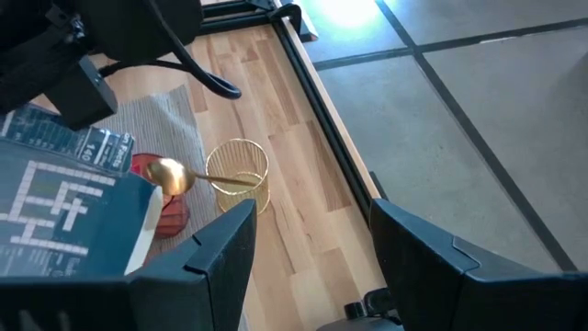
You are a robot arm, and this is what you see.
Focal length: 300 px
The forward distance from the fingertips along the approach axis to the gold spoon located at <170, 175> is 19.3cm.
To center on the gold spoon located at <170, 175>, the arm must translate left.
